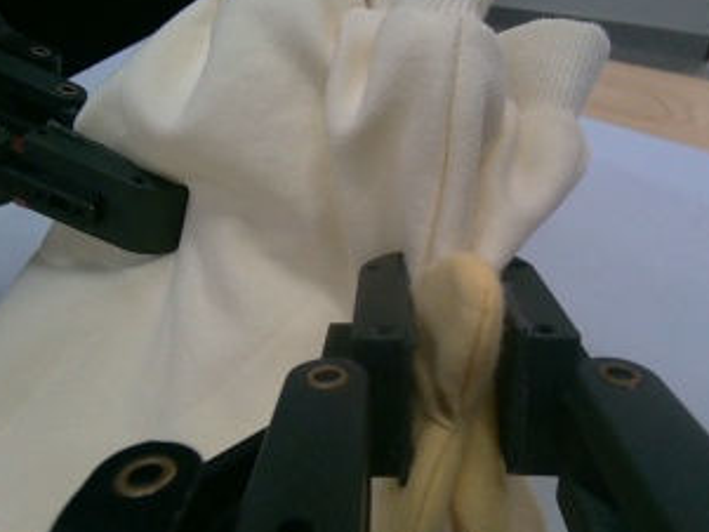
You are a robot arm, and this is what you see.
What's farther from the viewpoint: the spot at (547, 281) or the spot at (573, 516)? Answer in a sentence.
Seen from the camera, of the spot at (547, 281) and the spot at (573, 516) the further one is the spot at (547, 281).
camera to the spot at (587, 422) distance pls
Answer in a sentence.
The depth of the spot at (587, 422) is 65 mm.
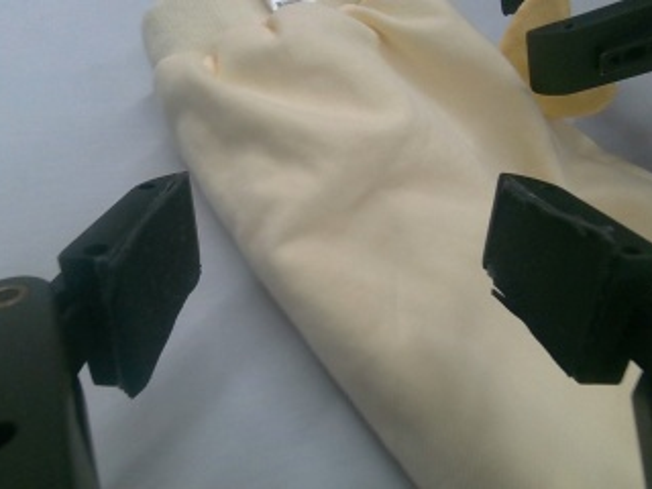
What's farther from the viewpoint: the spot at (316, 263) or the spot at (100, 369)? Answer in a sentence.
Seen from the camera, of the spot at (316, 263) and the spot at (100, 369) the further one is the spot at (316, 263).
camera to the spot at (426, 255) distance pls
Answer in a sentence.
The depth of the spot at (426, 255) is 139 mm.
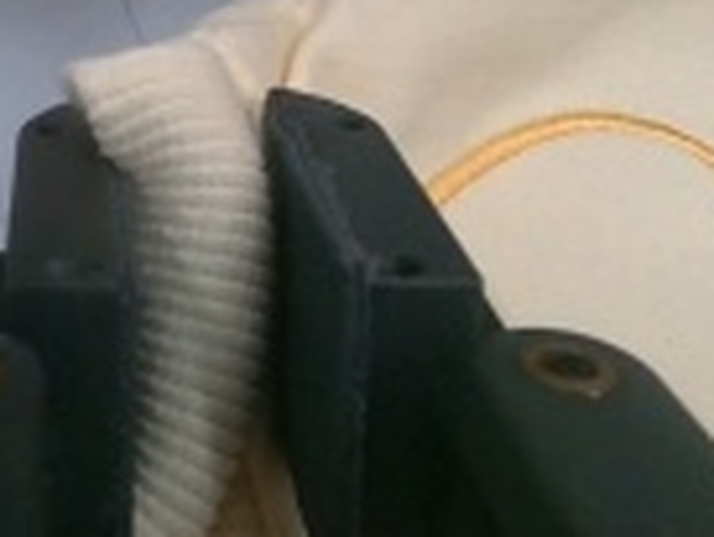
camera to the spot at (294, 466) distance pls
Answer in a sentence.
The depth of the spot at (294, 466) is 91 mm.
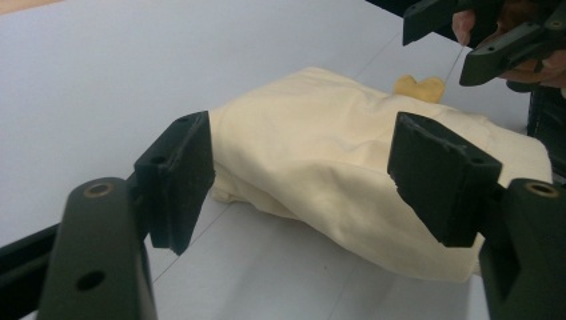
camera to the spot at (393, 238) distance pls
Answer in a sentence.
The depth of the spot at (393, 238) is 135 mm.
